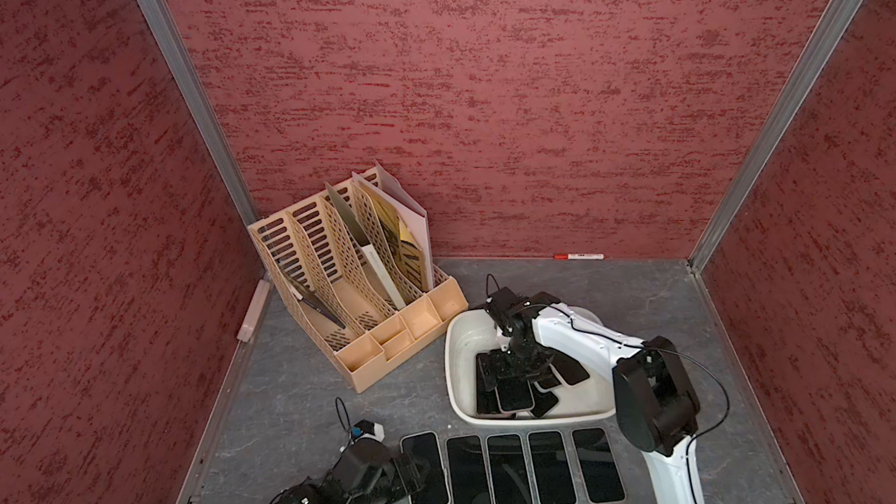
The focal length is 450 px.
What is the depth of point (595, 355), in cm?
62.3
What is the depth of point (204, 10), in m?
0.800
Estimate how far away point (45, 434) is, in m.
0.599
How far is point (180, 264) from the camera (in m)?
0.877
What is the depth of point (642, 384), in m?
0.555
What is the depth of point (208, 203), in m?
0.980
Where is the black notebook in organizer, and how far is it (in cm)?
(310, 297), 112.5 cm
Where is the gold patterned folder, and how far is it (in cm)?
(409, 238), 92.4 cm
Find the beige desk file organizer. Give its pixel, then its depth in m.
(343, 254), 1.074 m
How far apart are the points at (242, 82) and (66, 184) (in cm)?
39.9
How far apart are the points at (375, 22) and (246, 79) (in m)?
0.293
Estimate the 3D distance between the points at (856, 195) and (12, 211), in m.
1.258
